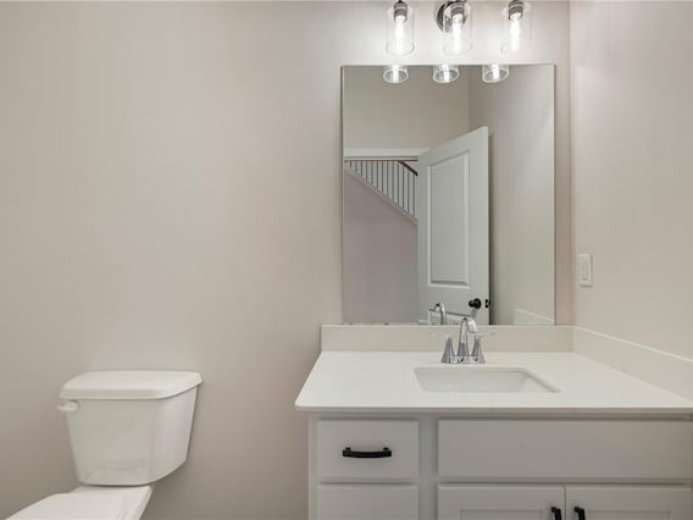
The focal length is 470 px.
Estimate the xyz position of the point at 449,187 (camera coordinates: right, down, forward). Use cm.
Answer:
(38, -27, 172)

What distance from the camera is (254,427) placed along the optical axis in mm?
1764

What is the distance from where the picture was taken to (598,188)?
4.91ft

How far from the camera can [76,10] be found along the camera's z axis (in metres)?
1.79

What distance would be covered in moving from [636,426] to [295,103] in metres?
1.47

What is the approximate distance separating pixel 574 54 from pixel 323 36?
922mm

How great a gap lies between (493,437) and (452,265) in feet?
2.51

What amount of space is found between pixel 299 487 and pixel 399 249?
0.96 meters

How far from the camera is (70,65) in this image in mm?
1787

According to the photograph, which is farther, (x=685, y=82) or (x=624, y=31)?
(x=624, y=31)

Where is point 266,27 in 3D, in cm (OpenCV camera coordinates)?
(-30, -87, 176)

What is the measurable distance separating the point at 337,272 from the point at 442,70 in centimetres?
84

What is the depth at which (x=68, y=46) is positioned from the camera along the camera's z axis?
5.87 ft

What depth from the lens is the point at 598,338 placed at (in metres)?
1.49

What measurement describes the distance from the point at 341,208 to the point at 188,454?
3.54 ft

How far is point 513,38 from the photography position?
165 cm

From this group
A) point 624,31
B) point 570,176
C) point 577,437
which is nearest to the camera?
point 577,437

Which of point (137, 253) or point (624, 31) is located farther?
point (137, 253)

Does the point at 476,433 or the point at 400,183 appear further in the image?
the point at 400,183

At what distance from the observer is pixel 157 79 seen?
1.77 m

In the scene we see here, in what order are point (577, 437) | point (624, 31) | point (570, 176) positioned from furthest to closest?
1. point (570, 176)
2. point (624, 31)
3. point (577, 437)

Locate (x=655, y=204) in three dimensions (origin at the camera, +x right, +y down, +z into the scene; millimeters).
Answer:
(800, -143, 1188)

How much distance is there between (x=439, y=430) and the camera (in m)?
1.07
